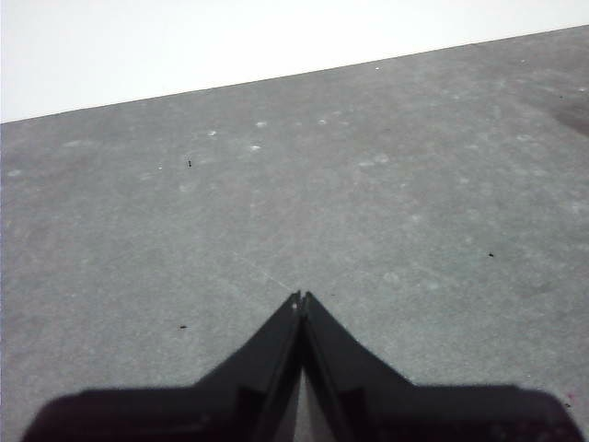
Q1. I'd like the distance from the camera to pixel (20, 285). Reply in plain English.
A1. I'd say 32.7 cm.

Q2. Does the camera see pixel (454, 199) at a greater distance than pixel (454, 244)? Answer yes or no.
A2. Yes

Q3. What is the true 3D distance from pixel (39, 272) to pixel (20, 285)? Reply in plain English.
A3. Straight line: 1.7 cm.

